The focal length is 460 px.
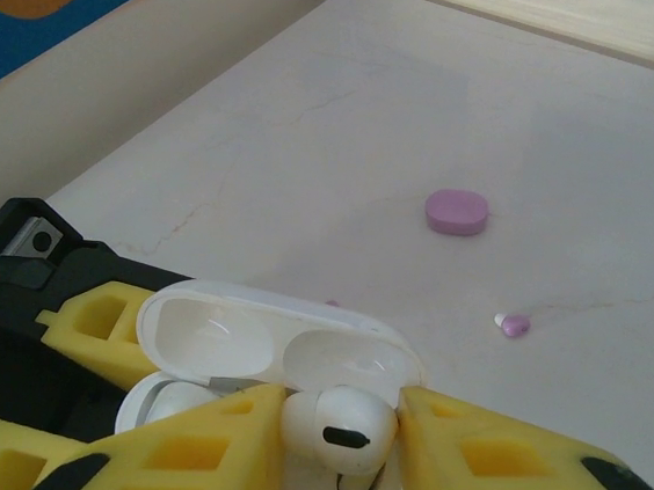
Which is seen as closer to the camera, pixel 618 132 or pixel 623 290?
pixel 623 290

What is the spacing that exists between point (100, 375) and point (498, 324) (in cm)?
34.5

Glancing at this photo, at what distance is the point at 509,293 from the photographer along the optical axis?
0.40m

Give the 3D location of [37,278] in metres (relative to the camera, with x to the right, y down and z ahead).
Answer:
(-0.072, 0.008, 0.113)

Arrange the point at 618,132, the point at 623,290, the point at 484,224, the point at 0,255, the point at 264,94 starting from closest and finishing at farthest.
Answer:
the point at 0,255, the point at 623,290, the point at 484,224, the point at 618,132, the point at 264,94

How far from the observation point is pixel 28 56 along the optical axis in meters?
0.56

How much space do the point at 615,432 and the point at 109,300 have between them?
0.36 metres

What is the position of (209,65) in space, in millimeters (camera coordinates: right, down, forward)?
(-189, -289, 733)

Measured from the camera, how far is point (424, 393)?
0.08 m

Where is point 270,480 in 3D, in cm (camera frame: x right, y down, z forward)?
(-1.0, 4.0, 7.8)

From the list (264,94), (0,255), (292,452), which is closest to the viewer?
(292,452)

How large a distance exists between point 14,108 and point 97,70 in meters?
0.12

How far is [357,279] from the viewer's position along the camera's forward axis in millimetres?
442

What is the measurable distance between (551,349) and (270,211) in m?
0.31

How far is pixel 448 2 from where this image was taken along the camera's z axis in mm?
684

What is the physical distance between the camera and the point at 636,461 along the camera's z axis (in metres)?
0.31

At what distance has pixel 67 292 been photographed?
0.11 m

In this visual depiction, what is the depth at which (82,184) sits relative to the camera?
61.0cm

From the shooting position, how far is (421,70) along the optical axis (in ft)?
1.97

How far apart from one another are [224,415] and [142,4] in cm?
68.8

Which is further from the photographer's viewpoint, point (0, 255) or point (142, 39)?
point (142, 39)

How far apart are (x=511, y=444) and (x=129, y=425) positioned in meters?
0.07

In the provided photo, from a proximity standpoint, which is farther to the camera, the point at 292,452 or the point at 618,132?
the point at 618,132
